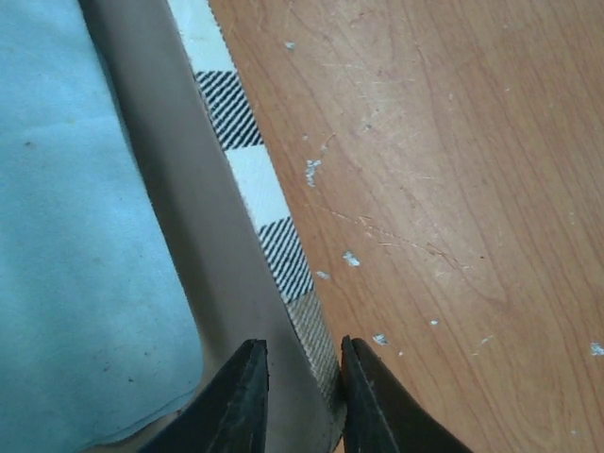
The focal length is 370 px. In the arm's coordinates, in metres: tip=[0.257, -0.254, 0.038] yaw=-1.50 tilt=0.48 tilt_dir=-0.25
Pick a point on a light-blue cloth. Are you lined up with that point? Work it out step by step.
Light-blue cloth: pixel (101, 358)
Where the gripper would land: (304, 362)
Offset right in the picture ≈ -0.053 m
Offset up in the picture ≈ 0.000 m
Picture right, in the arm's axes = (cos(yaw), sin(yaw)) = (cos(-1.50), sin(-1.50)) = (0.071, -0.997)
Picture up, in the arm's axes = (-sin(yaw), cos(yaw)) = (0.997, 0.071)
Move = offset right · picture right + offset up · picture up = -0.053 · (0.071, -0.997) + 0.000 · (0.997, 0.071) = (-0.004, 0.053) m
Goal = tip + move = (0.257, -0.254) + (-0.004, 0.053) = (0.253, -0.201) m
Distance to move = √((-0.004)² + 0.053²) = 0.053 m
Lined up (within 0.02 m)? 0.053 ≥ 0.02, so no
